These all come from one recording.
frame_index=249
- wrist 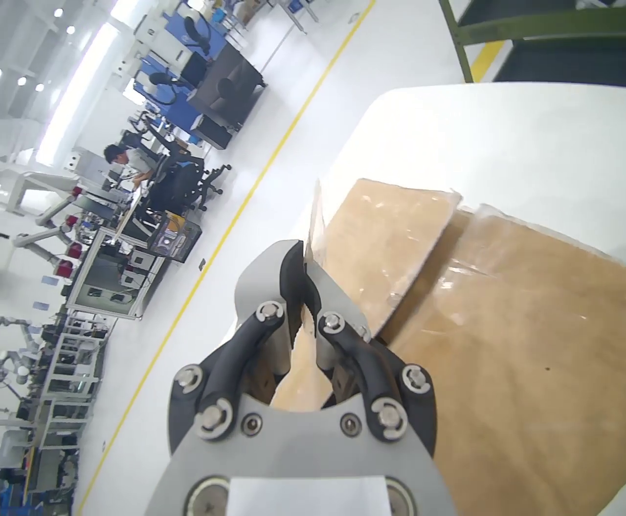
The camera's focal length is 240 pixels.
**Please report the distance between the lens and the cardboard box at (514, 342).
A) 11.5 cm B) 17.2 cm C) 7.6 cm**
A

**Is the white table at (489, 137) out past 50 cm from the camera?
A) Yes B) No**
B

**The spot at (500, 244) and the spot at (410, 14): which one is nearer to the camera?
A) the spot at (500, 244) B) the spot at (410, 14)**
A

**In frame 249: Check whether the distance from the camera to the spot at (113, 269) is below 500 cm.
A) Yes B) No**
A

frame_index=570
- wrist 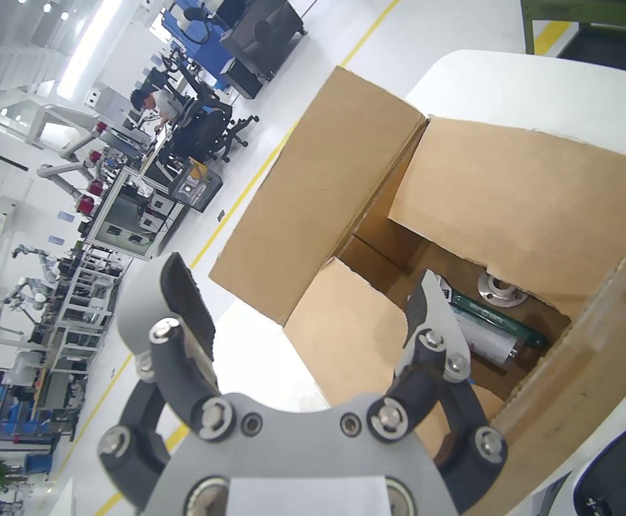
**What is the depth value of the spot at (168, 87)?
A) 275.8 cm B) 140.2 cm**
A

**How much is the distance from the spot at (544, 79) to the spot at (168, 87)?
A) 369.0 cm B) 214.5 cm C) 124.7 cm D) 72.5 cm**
A

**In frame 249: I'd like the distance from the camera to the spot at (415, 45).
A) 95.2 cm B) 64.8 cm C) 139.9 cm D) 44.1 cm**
C

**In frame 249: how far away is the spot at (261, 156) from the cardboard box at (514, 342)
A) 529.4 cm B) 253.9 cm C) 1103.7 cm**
B

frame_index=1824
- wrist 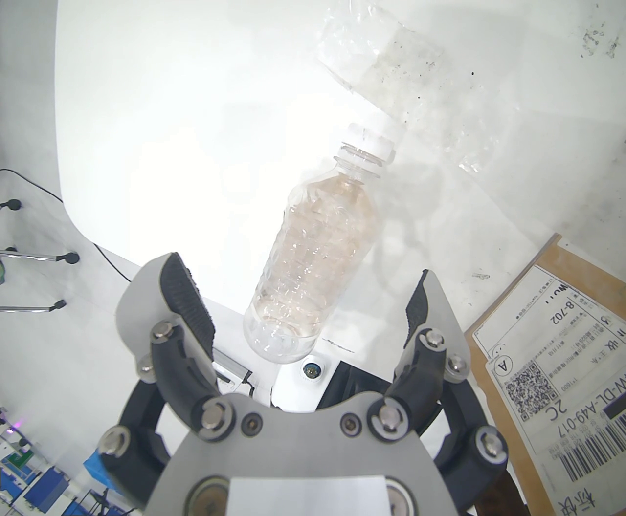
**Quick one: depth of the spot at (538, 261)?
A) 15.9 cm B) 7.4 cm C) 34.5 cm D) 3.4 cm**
A

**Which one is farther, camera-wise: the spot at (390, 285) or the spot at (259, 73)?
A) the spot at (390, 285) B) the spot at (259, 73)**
A

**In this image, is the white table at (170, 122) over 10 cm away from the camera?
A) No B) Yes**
B

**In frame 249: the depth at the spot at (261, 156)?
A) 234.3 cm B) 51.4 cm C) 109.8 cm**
A

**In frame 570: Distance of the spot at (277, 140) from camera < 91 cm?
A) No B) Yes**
A

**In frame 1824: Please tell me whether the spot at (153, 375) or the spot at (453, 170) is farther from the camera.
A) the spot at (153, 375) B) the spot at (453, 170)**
B

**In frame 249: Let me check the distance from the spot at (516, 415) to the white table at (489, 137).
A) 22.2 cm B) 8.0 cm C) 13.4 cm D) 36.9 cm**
D

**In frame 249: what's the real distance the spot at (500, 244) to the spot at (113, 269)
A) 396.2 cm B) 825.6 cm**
A

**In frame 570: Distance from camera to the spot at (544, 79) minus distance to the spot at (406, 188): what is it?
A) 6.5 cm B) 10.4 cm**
A

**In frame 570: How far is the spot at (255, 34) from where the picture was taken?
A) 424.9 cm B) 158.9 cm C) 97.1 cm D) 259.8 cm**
D

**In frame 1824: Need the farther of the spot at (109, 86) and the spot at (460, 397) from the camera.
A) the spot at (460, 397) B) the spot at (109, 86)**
B

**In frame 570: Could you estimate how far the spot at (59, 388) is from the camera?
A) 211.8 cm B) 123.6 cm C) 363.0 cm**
C

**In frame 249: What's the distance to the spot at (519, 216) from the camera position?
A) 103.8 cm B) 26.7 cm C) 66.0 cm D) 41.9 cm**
B

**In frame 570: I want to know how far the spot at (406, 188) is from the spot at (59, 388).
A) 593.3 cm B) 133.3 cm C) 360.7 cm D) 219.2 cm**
A

